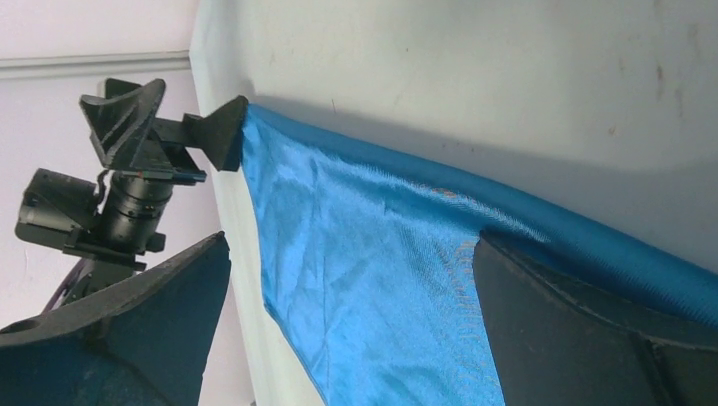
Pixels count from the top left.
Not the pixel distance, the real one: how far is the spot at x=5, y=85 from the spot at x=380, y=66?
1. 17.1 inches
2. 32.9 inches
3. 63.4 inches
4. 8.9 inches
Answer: 2.
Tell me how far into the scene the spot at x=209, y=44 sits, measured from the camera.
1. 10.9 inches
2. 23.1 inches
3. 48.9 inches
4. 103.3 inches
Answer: 2.
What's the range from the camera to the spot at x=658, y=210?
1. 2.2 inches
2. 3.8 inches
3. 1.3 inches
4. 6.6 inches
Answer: 2.
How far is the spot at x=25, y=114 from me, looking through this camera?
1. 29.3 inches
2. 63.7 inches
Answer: 1.
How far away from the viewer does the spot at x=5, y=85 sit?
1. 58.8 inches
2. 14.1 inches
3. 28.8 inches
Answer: 3.
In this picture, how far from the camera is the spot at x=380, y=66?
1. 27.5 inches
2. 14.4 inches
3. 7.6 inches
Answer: 3.
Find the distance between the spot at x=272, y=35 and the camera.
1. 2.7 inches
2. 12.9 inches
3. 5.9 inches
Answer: 2.
